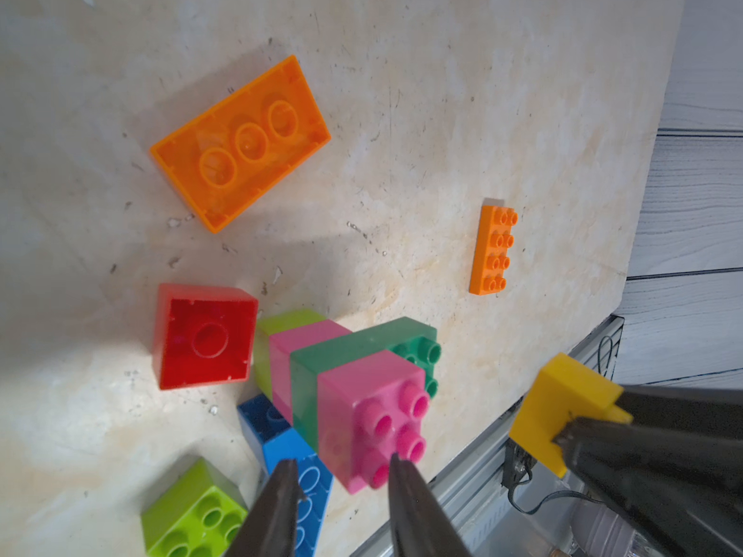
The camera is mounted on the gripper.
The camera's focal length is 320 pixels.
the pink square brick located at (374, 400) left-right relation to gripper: right
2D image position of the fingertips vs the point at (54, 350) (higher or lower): lower
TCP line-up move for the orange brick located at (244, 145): 1 inch left / 3 inches up
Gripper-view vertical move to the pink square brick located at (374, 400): up
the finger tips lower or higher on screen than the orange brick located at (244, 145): lower
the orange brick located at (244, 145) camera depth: 5 inches
